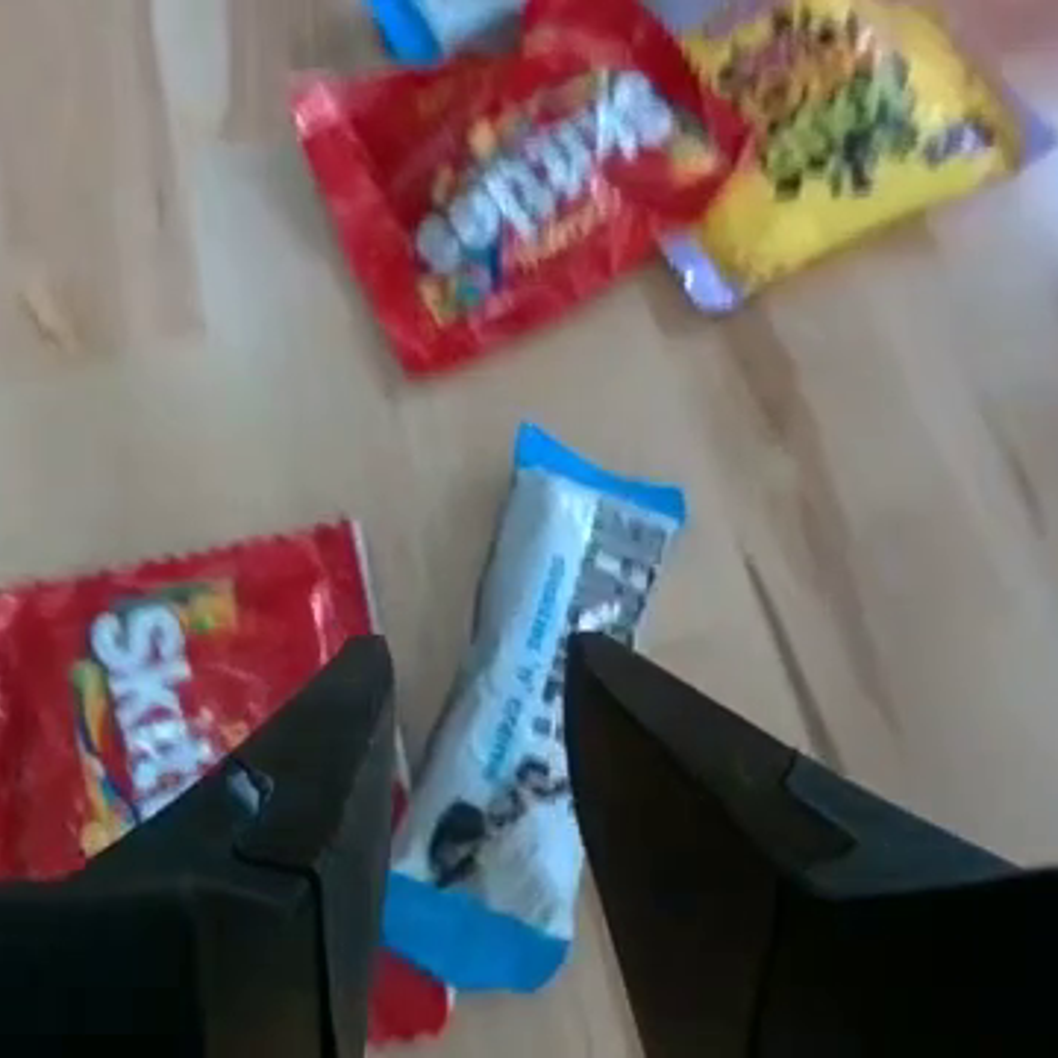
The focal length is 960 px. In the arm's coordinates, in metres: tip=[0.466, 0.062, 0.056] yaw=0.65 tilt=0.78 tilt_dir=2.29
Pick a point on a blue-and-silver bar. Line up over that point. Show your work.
Blue-and-silver bar: pixel (559, 589)
Where the gripper would land: (496, 748)
Error right in the picture ≈ 0.011 m
Error up in the picture ≈ 0.026 m
Picture right, in the arm's axes = (cos(yaw), sin(yaw)) = (cos(0.65), sin(0.65)) = (0.796, 0.605)
Picture up, in the arm's axes = (-sin(yaw), cos(yaw)) = (-0.605, 0.796)
Move = error right · picture right + error up · picture up = 0.011 · (0.796, 0.605) + 0.026 · (-0.605, 0.796) = (-0.007, 0.027) m
Goal = tip + move = (0.466, 0.062) + (-0.007, 0.027) = (0.459, 0.089) m
Length of the move = √((-0.007)² + 0.027²) = 0.028 m
Lined up to begin with (within 0.02 m)? 0.028 ≥ 0.02, so no
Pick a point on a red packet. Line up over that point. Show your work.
Red packet: pixel (166, 706)
Where the gripper would land: (496, 748)
Error right in the picture ≈ -0.053 m
Error up in the picture ≈ 0.009 m
Picture right, in the arm's axes = (cos(yaw), sin(yaw)) = (cos(0.65), sin(0.65)) = (0.796, 0.605)
Picture up, in the arm's axes = (-sin(yaw), cos(yaw)) = (-0.605, 0.796)
Move = error right · picture right + error up · picture up = -0.053 · (0.796, 0.605) + 0.009 · (-0.605, 0.796) = (-0.048, -0.025) m
Goal = tip + move = (0.466, 0.062) + (-0.048, -0.025) = (0.418, 0.037) m
Length of the move = √((-0.048)² + (-0.025)²) = 0.054 m
Lined up to begin with (within 0.02 m)? 0.054 ≥ 0.02, so no
